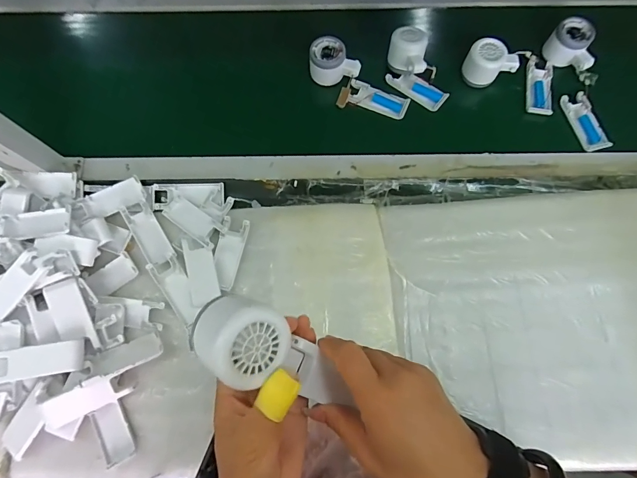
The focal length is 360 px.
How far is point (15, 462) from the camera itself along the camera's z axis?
0.46m

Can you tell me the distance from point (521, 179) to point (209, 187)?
0.48 m

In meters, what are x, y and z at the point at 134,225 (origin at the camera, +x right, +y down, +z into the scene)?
(-0.270, -0.020, 0.535)

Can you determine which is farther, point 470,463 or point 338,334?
point 338,334

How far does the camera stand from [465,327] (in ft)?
1.68

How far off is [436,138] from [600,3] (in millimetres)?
406

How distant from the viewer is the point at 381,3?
69.3 centimetres

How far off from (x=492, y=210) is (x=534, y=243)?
7.4 centimetres

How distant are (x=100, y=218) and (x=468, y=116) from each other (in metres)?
0.62

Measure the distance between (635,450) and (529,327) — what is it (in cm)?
19.1

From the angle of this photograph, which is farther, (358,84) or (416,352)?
(358,84)

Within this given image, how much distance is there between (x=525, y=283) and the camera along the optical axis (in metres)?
0.52

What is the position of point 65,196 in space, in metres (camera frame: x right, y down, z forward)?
(-0.371, -0.062, 0.532)

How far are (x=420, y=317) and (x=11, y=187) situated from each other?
613 millimetres

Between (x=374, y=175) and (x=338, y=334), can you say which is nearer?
(x=338, y=334)

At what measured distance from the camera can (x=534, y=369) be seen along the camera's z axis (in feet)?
1.63

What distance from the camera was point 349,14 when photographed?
721 millimetres

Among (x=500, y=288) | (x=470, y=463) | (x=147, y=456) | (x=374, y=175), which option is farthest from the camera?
(x=374, y=175)

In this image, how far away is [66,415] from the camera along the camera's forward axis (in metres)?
0.45

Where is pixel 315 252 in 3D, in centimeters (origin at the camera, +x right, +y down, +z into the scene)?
(-0.4, 2.0, 53.2)

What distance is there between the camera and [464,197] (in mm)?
559

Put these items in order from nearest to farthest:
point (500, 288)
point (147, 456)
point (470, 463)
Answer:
1. point (470, 463)
2. point (147, 456)
3. point (500, 288)

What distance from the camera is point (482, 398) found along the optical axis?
1.596ft
